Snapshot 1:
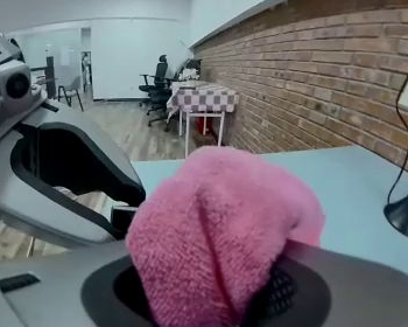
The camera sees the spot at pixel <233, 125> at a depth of 66 in.
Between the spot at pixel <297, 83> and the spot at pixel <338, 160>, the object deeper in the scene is the spot at pixel <297, 83>.
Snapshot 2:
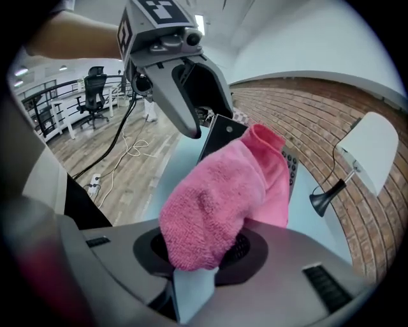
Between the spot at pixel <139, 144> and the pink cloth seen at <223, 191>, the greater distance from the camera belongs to the spot at pixel <139, 144>.
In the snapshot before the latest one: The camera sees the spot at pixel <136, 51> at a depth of 130 in.
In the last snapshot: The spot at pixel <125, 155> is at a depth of 41 in.
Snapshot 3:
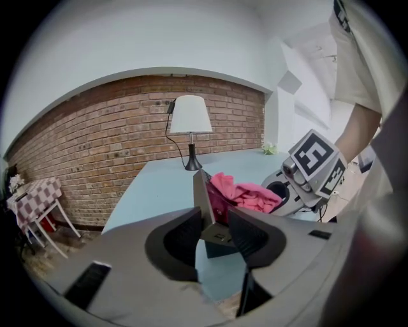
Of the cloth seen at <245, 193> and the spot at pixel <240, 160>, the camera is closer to the cloth seen at <245, 193>.
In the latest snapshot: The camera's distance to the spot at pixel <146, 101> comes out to 22 in.
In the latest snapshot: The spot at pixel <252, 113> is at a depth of 36 in.
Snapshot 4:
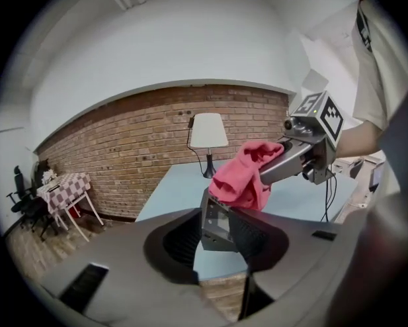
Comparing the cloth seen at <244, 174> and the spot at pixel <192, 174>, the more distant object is the spot at pixel <192, 174>.
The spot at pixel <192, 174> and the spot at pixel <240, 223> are 23 in apart.
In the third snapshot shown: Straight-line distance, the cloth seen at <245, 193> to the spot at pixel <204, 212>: 4 in.
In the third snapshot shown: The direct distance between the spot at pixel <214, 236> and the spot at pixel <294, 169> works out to 6 in.
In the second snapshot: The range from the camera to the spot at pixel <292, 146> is 24 in.
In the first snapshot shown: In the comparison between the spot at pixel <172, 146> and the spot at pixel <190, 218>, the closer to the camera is the spot at pixel <190, 218>.
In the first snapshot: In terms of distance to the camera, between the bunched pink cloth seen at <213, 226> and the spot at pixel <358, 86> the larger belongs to the spot at pixel <358, 86>.
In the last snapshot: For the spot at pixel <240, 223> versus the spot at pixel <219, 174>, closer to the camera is the spot at pixel <240, 223>.
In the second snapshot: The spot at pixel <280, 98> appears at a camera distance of 29 in.
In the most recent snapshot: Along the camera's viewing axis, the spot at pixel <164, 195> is 18 in out.
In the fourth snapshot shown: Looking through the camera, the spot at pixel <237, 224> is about 3 in away.
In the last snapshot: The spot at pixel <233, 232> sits 4 in from the camera.
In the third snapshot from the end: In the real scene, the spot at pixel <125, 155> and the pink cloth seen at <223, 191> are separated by 55 in, point to point.
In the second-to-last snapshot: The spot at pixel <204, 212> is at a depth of 4 in.
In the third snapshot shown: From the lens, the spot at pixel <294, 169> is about 5 in away.
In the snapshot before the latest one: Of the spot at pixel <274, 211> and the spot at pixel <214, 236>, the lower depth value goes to the spot at pixel <214, 236>.
